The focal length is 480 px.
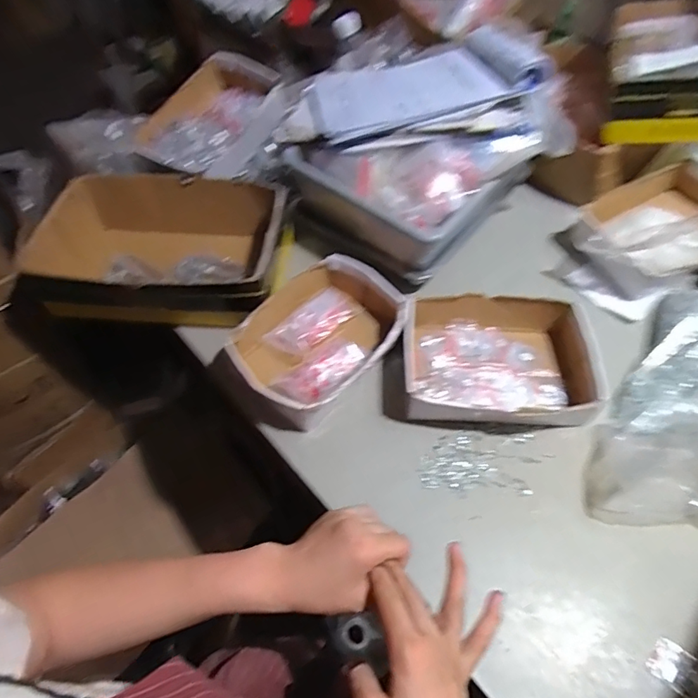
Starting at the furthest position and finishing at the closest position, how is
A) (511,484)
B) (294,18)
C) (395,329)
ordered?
(294,18), (395,329), (511,484)

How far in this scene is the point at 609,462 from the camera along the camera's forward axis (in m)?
0.604

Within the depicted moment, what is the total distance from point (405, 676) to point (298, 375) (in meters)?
0.373

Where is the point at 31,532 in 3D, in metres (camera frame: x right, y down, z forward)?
(-0.683, 0.394, 1.026)

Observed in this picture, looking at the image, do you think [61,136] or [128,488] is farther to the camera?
[128,488]

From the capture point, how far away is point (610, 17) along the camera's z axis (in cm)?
93.5

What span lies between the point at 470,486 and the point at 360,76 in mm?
694

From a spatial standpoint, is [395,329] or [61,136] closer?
[395,329]

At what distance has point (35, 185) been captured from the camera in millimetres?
1282

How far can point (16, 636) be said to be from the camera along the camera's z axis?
30.0 cm

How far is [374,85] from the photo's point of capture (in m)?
0.808

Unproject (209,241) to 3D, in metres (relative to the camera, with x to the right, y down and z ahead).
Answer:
(-0.250, -0.194, 0.858)

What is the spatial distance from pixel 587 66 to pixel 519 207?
0.413 metres

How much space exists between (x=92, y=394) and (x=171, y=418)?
18.3cm

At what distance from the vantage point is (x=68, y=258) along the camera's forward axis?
83.4 centimetres

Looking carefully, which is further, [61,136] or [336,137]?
[61,136]

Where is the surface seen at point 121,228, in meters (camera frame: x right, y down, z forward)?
(-0.397, -0.211, 0.835)

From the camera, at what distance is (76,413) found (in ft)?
3.282

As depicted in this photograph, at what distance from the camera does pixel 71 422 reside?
1005 millimetres

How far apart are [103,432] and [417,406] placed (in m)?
0.771

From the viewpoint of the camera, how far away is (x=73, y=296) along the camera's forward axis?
26.65 inches

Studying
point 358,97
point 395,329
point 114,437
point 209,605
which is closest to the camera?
point 209,605

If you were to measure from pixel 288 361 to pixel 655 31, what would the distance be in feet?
3.034
